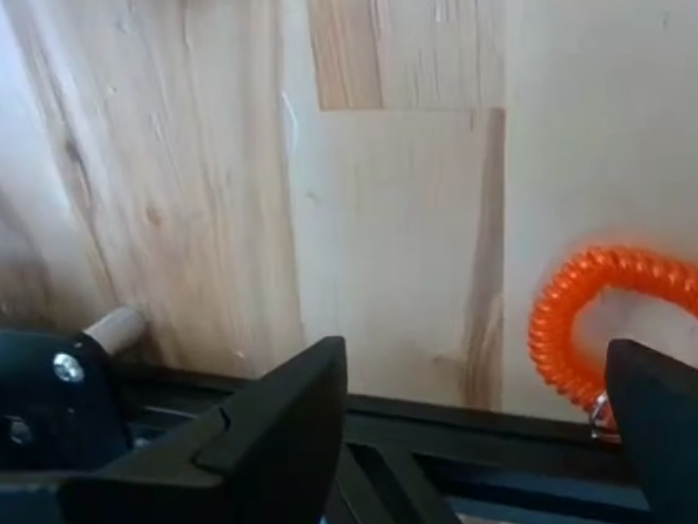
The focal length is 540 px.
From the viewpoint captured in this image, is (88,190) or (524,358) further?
(88,190)

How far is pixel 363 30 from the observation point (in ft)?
0.39

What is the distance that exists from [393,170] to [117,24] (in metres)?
0.08

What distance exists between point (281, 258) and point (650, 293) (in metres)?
0.10

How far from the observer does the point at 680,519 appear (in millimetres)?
72

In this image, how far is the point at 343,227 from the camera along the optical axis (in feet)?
0.47

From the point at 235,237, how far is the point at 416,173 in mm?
58

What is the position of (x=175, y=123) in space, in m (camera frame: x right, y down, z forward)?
(-0.045, -0.036, 0.150)

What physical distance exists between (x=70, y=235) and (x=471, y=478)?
0.14 metres

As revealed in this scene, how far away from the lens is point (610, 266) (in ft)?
0.37

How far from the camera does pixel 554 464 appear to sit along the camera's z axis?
133 mm

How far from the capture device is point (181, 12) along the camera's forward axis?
136 mm

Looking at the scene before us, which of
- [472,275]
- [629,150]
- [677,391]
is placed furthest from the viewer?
[472,275]

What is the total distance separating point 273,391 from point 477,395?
0.09 meters

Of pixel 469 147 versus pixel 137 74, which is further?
pixel 137 74

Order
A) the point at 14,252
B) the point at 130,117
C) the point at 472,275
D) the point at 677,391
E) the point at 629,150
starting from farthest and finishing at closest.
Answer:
the point at 14,252 > the point at 130,117 > the point at 472,275 > the point at 629,150 > the point at 677,391

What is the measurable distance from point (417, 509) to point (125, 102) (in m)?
0.13

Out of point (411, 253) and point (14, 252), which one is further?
point (14, 252)

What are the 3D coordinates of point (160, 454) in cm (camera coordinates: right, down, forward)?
(-2.1, 2.2, 6.5)

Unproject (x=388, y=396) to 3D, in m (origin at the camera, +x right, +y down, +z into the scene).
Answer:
(0.012, 0.041, 0.163)

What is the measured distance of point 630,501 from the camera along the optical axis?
0.12 metres

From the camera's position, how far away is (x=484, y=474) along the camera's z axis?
5.50 inches

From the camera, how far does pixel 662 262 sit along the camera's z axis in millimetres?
110
